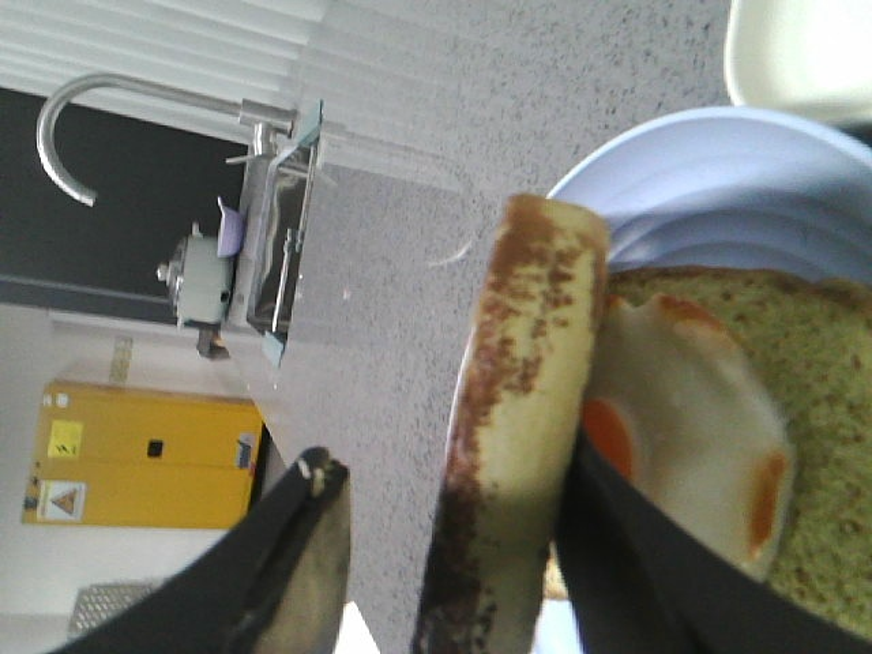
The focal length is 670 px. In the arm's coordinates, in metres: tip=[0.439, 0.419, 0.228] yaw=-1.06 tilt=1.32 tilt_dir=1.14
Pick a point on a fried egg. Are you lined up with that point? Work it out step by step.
Fried egg: at (681, 423)
Where the gripper would land, going straight down: (748, 528)
Error right in the image ≈ -0.010 m
Error up in the image ≈ 0.026 m
Image right, in the arm's axes = (cos(yaw), sin(yaw)) = (cos(-1.06), sin(-1.06)) = (0.489, -0.872)
Image up, in the arm's axes = (-sin(yaw), cos(yaw)) = (0.872, 0.489)
Move = error right × image right + error up × image up = -0.010 × (0.489, -0.872) + 0.026 × (0.872, 0.489) = (0.018, 0.021) m
Goal = tip + move = (0.439, 0.419) + (0.018, 0.021) = (0.457, 0.440) m
Distance to move = √(0.018² + 0.021²) = 0.028 m
Lined up (within 0.02 m)? 0.028 ≥ 0.02, so no
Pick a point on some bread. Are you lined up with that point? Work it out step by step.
Bread: at (525, 408)
Where the gripper would land, going straight down: (748, 528)
Error right in the image ≈ 0.031 m, after correcting for the viewing angle (in raw pixels, the point is left of the landing spot)
Error up in the image ≈ 0.003 m
Image right, in the arm's axes = (cos(yaw), sin(yaw)) = (cos(-1.06), sin(-1.06)) = (0.489, -0.872)
Image up, in the arm's axes = (-sin(yaw), cos(yaw)) = (0.872, 0.489)
Move = error right × image right + error up × image up = 0.031 × (0.489, -0.872) + 0.003 × (0.872, 0.489) = (0.018, -0.026) m
Goal = tip + move = (0.439, 0.419) + (0.018, -0.026) = (0.457, 0.393) m
Distance to move = √(0.018² + (-0.026)²) = 0.032 m
Lined up (within 0.02 m)? 0.032 ≥ 0.02, so no
